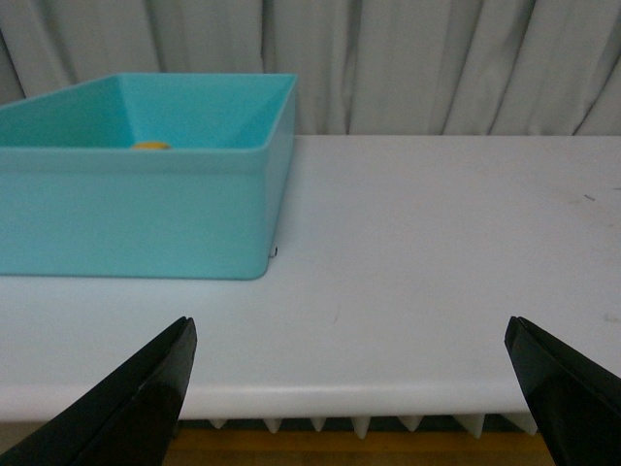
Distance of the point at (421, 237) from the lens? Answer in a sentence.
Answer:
It's 39.7 centimeters away.
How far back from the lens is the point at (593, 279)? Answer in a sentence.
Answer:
The camera is 33.9 centimeters from the point at (593, 279).
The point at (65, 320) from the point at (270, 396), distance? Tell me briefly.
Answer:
Best guess: 16.8 centimeters.
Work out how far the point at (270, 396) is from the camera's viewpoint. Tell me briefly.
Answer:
23.9 centimeters.
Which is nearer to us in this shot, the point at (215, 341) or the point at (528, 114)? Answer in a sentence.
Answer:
That's the point at (215, 341).
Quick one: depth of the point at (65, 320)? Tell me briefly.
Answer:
28.6 centimeters.
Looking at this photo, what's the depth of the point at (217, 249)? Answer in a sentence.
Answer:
I'd say 30.2 centimeters.
